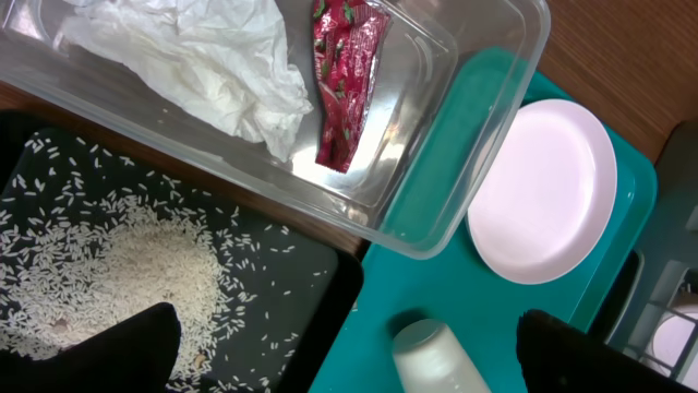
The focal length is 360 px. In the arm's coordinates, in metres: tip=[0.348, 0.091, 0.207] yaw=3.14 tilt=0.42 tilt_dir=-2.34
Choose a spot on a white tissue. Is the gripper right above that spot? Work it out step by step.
White tissue: pixel (202, 47)
Spot straight below the gripper: (274, 200)
Gap right in the image ≈ -0.046 m
Gap up in the image ≈ 0.109 m
Image right, in the arm's axes = (cos(yaw), sin(yaw)) = (cos(3.14), sin(3.14)) = (-1.000, 0.002)
Image up, in the arm's axes = (-sin(yaw), cos(yaw)) = (-0.002, -1.000)
Move = gap right × image right + gap up × image up = -0.046 × (-1.000, 0.002) + 0.109 × (-0.002, -1.000) = (0.046, -0.109) m
Goal = tip + move = (0.348, 0.091) + (0.046, -0.109) = (0.394, -0.018) m
Length of the move = √(0.046² + (-0.109)²) = 0.118 m
Lined up (within 0.02 m)? 0.118 ≥ 0.02, so no
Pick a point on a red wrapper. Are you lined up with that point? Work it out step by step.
Red wrapper: pixel (350, 25)
Spot straight below the gripper: (274, 200)
Gap right in the image ≈ 0.055 m
Gap up in the image ≈ 0.131 m
Image right, in the arm's axes = (cos(yaw), sin(yaw)) = (cos(3.14), sin(3.14)) = (-1.000, 0.002)
Image up, in the arm's axes = (-sin(yaw), cos(yaw)) = (-0.002, -1.000)
Move = gap right × image right + gap up × image up = 0.055 × (-1.000, 0.002) + 0.131 × (-0.002, -1.000) = (-0.055, -0.131) m
Goal = tip + move = (0.348, 0.091) + (-0.055, -0.131) = (0.293, -0.040) m
Length of the move = √((-0.055)² + (-0.131)²) = 0.142 m
Lined up (within 0.02 m)? 0.142 ≥ 0.02, so no
